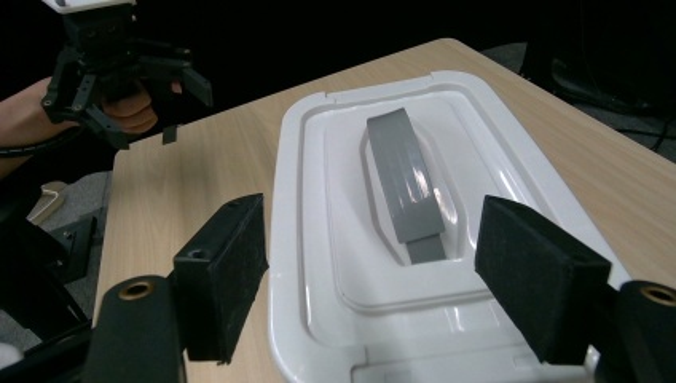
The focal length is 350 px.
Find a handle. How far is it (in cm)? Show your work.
Location: (402, 187)
Opposite edges: (383, 195), (429, 181)
Size in pixels = √((429 − 383)² + (195 − 181)²) = 48 px
Physical size ≈ 2.4 cm
Distance = focal length × physical size / size in pixels = 350 × 2.4 / 48 = 17.5 cm
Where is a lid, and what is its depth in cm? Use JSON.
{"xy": [335, 222], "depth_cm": 20.1}
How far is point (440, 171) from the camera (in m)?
0.217
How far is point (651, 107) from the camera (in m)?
1.365
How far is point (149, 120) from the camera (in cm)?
40.5
